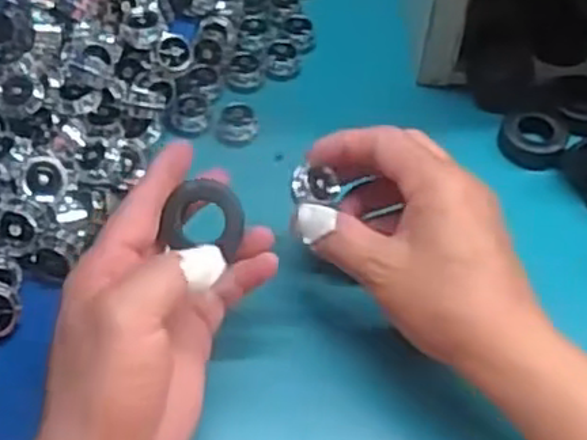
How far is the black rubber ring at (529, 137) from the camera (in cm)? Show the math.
Edges: (497, 139), (570, 139)
Real span ≈ 4.2 cm
Apparent span = 570 - 497 = 73 px
Focal length ≈ 850 px
Distance from the camera = focal length * real span / apparent span = 850 * 4.2 / 73 = 48.9 cm
